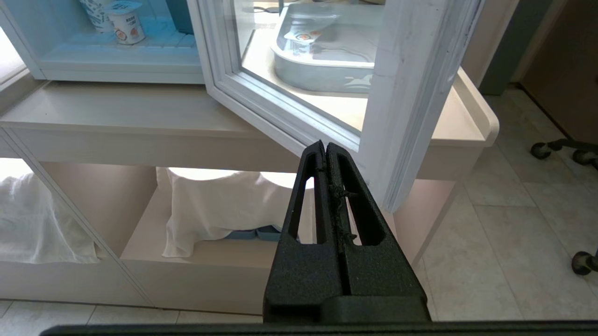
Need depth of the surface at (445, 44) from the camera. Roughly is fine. 0.20 m
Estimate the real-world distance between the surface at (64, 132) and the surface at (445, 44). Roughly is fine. 0.60 m
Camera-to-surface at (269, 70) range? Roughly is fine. 0.62 m
